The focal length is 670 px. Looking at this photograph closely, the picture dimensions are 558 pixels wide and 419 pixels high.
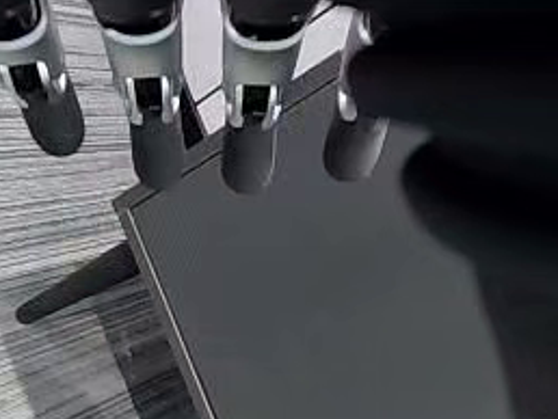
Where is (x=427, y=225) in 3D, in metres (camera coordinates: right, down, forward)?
(0.016, 0.002, 0.075)

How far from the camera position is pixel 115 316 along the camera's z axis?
2.570 ft

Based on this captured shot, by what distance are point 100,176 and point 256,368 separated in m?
0.45

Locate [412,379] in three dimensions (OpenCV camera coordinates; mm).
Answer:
(87, 115, 447)

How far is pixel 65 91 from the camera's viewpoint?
5.74 inches

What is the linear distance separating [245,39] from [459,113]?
8.0 centimetres

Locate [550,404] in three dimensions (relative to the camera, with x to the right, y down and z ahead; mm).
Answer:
(29, 22, 74)

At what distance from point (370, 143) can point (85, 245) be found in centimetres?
68.4

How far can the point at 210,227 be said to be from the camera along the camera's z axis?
51.4 cm

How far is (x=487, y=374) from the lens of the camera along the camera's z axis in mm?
424

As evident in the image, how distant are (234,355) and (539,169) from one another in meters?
0.47

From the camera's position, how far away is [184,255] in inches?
20.90

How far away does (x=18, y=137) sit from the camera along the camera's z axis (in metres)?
0.78

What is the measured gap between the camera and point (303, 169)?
18.52 inches

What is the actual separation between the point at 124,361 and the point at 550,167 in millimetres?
758

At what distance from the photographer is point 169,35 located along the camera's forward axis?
13.5 centimetres

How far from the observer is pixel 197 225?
520 mm

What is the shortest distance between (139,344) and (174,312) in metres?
0.28
